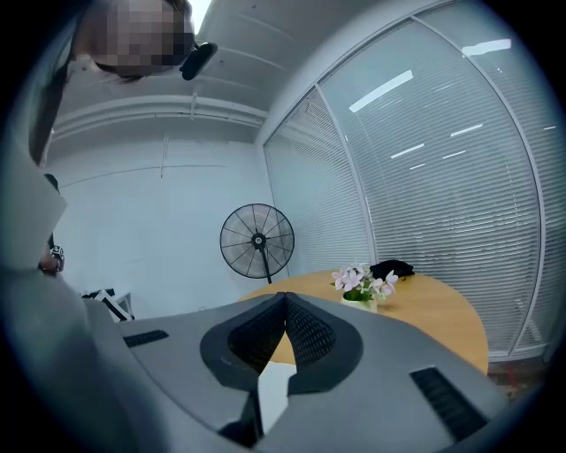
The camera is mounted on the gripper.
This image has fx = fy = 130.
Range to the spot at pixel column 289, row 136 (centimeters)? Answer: The depth is 136.8 cm.
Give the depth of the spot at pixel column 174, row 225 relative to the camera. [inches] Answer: Maybe 49.6 in.
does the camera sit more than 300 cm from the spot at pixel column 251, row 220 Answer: no
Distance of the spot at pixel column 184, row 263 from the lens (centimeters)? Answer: That's 124.3 cm.
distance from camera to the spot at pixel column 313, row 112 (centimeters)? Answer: 104.8 cm from the camera.
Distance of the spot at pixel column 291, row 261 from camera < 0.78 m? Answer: no
